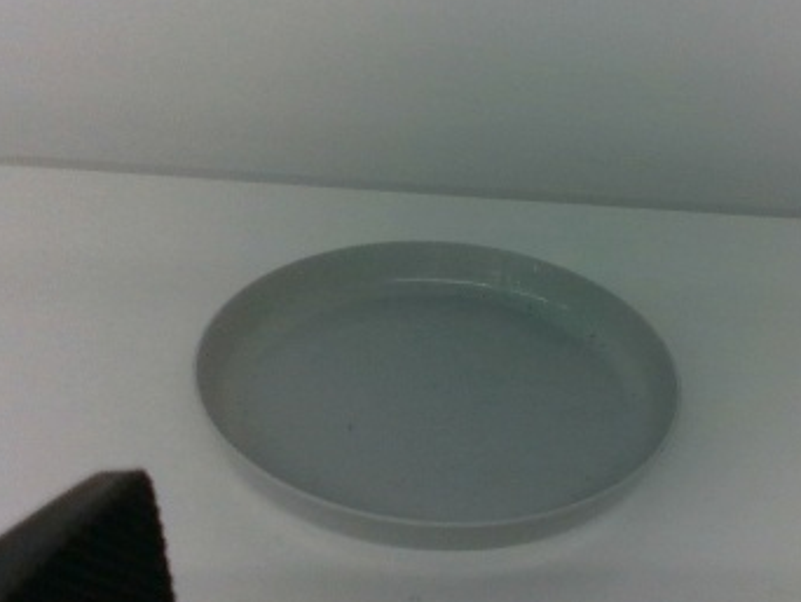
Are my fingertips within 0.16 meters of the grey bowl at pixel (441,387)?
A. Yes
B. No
B
